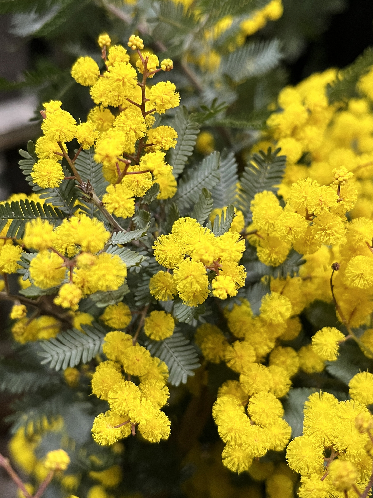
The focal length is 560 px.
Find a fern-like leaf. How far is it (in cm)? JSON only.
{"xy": [183, 140], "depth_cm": 13.2}
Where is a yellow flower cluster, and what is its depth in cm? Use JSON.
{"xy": [130, 393], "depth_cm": 11.2}
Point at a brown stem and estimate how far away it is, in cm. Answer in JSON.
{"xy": [70, 163], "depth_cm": 11.1}
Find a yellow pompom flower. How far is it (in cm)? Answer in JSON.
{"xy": [191, 282], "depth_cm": 10.6}
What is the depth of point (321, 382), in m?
0.135
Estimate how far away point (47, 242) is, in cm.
10.6
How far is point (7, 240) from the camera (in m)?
0.122
